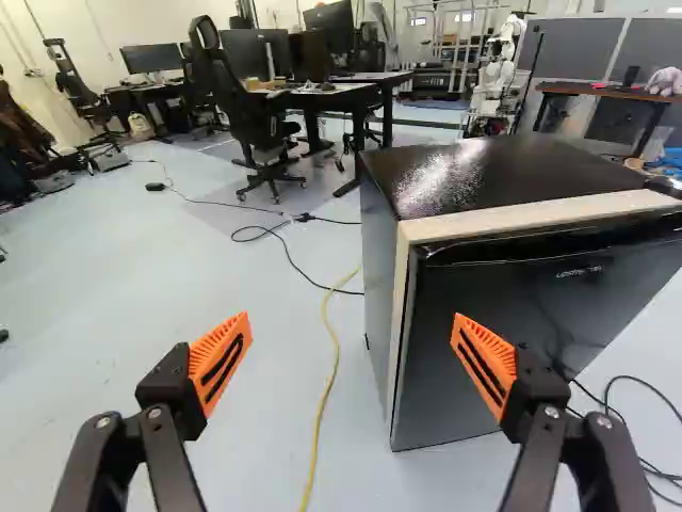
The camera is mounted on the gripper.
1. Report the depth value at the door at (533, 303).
Around 38.5 centimeters
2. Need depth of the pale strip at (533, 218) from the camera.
Around 34.4 centimeters
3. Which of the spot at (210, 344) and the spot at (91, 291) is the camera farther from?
The spot at (91, 291)
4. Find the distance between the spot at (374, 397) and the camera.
Around 92.0 centimeters
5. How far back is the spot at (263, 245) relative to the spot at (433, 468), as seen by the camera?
Around 97.2 centimeters
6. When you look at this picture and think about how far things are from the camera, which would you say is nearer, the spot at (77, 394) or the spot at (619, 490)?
The spot at (619, 490)
